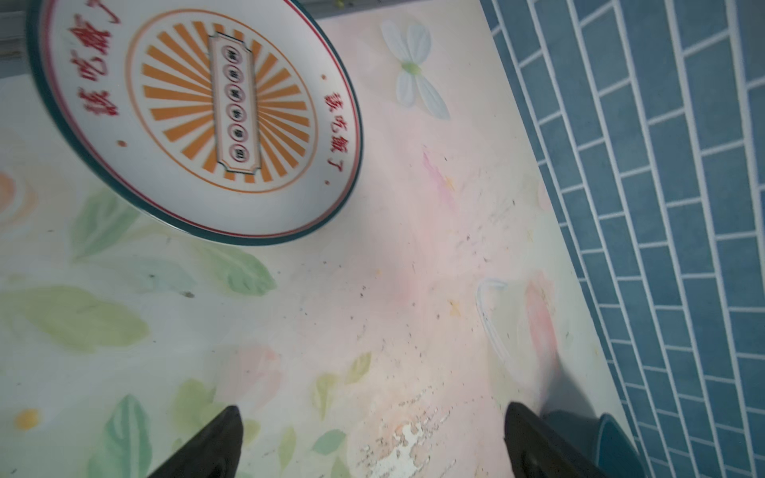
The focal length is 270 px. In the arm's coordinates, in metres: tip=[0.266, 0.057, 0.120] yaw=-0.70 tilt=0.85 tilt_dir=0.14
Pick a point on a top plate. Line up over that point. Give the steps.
Top plate: pixel (203, 105)
Where the gripper would land: (269, 360)
Error right in the picture ≈ -0.049 m
Error up in the picture ≈ 0.152 m
Picture right, in the arm's axes = (cos(yaw), sin(yaw)) = (cos(-0.70), sin(-0.70)) = (0.765, -0.644)
Picture up, in the arm's axes = (-sin(yaw), cos(yaw)) = (0.644, 0.765)
Move = error right × picture right + error up × picture up = -0.049 × (0.765, -0.644) + 0.152 × (0.644, 0.765) = (0.060, 0.148) m
New position = tip + move = (0.266, 0.057) + (0.060, 0.148) = (0.326, 0.205) m
Length of the move = √(0.060² + 0.148²) = 0.160 m
Lined up before the move (within 0.02 m)? 0.160 ≥ 0.02, so no
